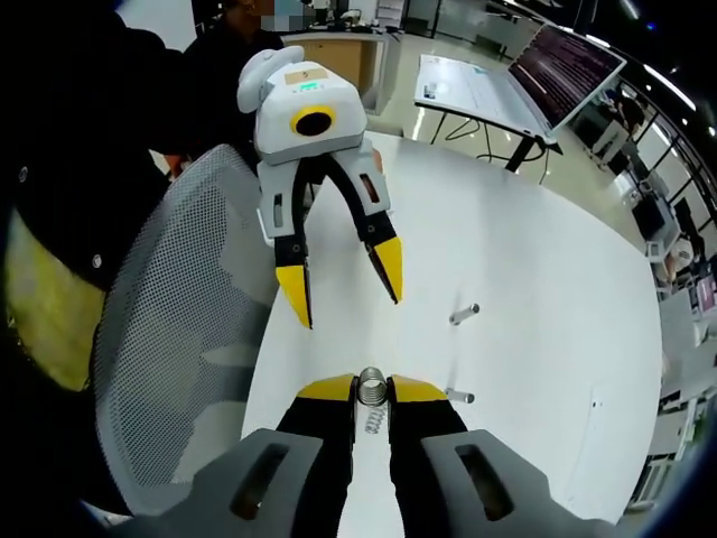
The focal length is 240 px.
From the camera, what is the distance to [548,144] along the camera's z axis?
27.6 cm

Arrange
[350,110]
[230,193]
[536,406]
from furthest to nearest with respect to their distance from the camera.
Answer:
[536,406]
[230,193]
[350,110]

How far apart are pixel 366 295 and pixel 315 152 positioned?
0.620 feet

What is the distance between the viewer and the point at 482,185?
403 mm

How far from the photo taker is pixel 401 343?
11.00 inches

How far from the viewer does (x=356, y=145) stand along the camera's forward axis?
165 mm

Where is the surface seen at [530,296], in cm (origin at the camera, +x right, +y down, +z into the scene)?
(26.1, 3.7, 31.6)

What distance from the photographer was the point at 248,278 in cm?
27.4

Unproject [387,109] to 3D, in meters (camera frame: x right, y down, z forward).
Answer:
(0.172, -1.481, 1.768)

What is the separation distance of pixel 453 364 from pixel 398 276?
171mm

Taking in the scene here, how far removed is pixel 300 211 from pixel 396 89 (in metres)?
2.67

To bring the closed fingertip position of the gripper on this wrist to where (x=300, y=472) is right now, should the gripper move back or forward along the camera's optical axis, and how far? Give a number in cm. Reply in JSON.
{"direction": "back", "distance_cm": 8.4}

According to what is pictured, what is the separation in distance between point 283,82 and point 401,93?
2609mm

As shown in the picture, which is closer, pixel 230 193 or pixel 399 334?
pixel 230 193

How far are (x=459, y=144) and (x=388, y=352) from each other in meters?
1.89

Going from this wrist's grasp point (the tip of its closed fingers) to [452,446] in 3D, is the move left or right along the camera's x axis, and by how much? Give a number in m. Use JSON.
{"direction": "right", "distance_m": 0.020}

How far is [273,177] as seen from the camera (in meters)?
0.16

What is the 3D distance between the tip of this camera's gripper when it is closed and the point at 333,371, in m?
0.15

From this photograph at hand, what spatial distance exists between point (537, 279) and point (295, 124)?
1.329 feet

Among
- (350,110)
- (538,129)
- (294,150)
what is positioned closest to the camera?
(350,110)

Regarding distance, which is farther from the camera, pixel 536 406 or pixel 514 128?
pixel 514 128

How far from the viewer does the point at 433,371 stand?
0.876 ft

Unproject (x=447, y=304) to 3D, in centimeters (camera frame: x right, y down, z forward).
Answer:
(10.6, 4.1, 30.3)

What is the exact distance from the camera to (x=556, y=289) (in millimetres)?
325

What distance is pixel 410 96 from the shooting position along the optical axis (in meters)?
1.94

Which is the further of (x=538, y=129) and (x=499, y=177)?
(x=499, y=177)

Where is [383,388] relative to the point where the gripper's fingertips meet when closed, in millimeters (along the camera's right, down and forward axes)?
(4, -1, -11)
